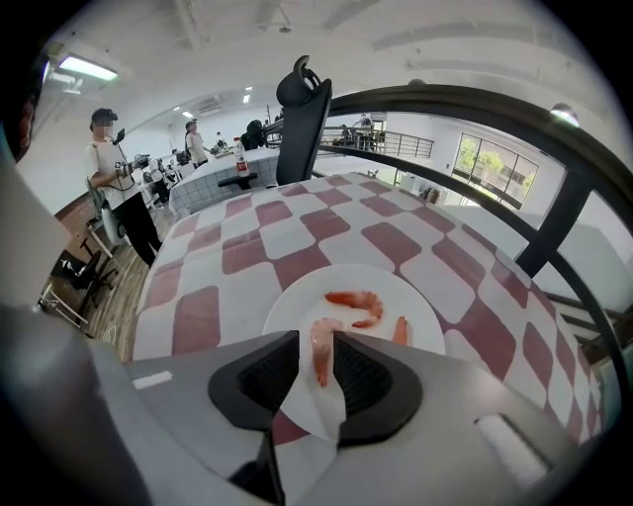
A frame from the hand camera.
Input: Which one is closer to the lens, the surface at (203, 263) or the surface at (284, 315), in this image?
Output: surface at (284, 315)
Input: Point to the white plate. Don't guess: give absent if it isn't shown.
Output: (294, 309)
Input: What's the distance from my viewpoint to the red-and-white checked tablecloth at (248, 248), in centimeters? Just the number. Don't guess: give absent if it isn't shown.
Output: 20.6
